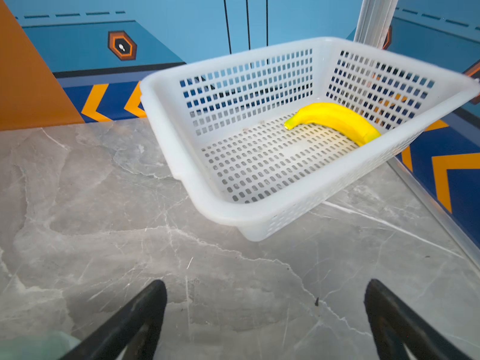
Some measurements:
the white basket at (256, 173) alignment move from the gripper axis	8 mm to the left; 38 mm down
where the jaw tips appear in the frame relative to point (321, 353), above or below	above
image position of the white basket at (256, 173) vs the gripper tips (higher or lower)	higher
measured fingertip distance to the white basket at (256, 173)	194 mm
